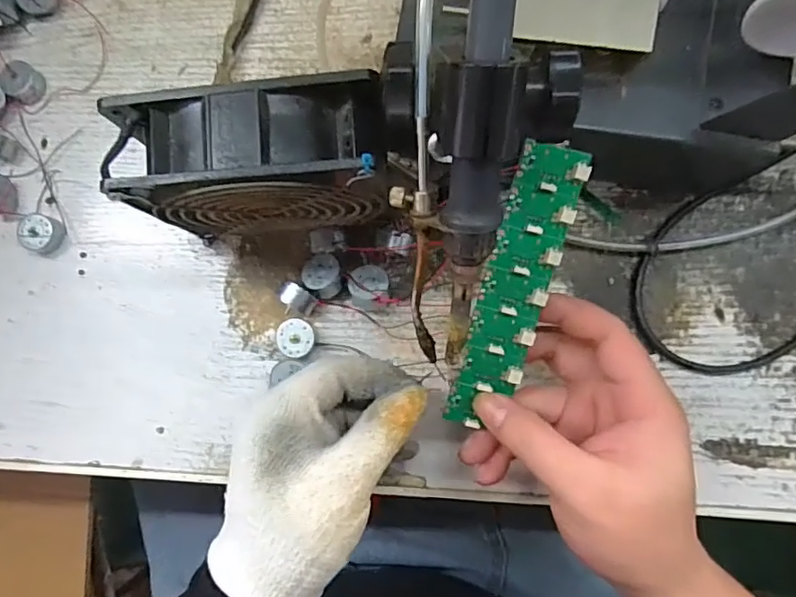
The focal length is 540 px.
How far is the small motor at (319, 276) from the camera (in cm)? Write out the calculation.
Edges: (321, 253), (321, 298)
Actual span ≈ 2.7 cm
Span in pixels = 298 - 253 = 45 px
Distance = focal length · actual span / span in pixels = 540 · 2.7 / 45 = 32.4 cm
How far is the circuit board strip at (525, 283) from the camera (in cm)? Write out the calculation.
Edges: (562, 144), (467, 427)
Actual span ≈ 14.2 cm
Span in pixels = √((562 - 467)² + (427 - 144)²) = 299 px
Distance = focal length · actual span / span in pixels = 540 · 14.2 / 299 = 25.6 cm
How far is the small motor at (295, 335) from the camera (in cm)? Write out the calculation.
Edges: (295, 317), (295, 359)
Actual span ≈ 2.5 cm
Span in pixels = 359 - 317 = 42 px
Distance = focal length · actual span / span in pixels = 540 · 2.5 / 42 = 32.1 cm
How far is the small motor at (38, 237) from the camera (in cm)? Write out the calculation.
Edges: (16, 234), (67, 234)
Actual span ≈ 3.2 cm
Span in pixels = 67 - 16 = 51 px
Distance = focal length · actual span / span in pixels = 540 · 3.2 / 51 = 33.9 cm
